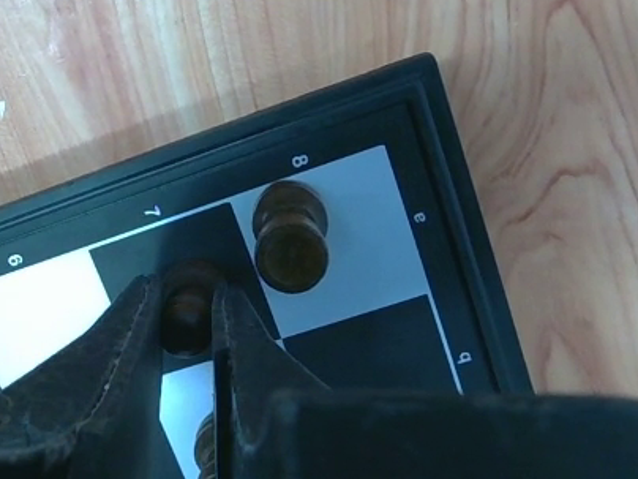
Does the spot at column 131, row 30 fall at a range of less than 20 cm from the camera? yes
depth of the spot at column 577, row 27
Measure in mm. 166 mm
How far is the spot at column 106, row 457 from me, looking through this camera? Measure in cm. 7.4 cm
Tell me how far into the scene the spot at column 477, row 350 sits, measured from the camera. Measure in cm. 16.5 cm
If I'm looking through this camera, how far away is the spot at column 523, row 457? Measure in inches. 1.4 in
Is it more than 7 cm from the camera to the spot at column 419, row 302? yes
